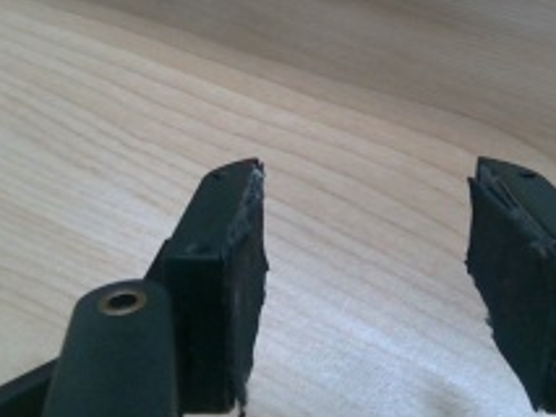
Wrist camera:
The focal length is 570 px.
How far does the camera sit from point 332,347? Write numbers in words. Fourteen centimetres
What margin of depth does point 343,24 have over point 317,118? Write numbers in words. Three centimetres
From point 343,24, how far is point 19,251? Write numbers in words. Fourteen centimetres
Need depth of point 19,251 from the camera. Write numbers in words. Eighteen centimetres
Check whether point 40,285 lies at a greater depth than point 327,379. Reply YES or NO. YES
Give me the depth of point 105,92. Write numbers in words. Twenty-two centimetres
